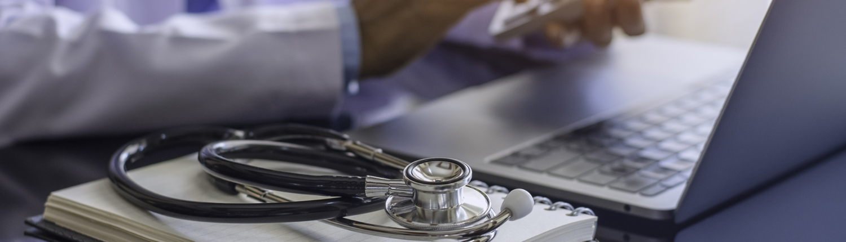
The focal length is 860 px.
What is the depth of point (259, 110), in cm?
80.1
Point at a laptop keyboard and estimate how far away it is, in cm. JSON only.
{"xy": [630, 146], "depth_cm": 58.5}
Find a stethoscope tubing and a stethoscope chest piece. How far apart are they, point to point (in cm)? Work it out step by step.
Stethoscope tubing: pixel (223, 209), depth ≈ 37.4 cm
Stethoscope chest piece: pixel (438, 196), depth ≈ 36.1 cm
Gap in the image plane ≈ 9.3 cm
Depth gap = 37.4 - 36.1 = 1.3 cm
Total distance = sqrt(gap in the image plane^2 + depth gap^2) = sqrt(9.3^2 + 1.3^2) = 9.4 cm
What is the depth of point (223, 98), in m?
0.79
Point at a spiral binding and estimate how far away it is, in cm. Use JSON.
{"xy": [536, 199], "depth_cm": 42.0}
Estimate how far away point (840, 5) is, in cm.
41.0
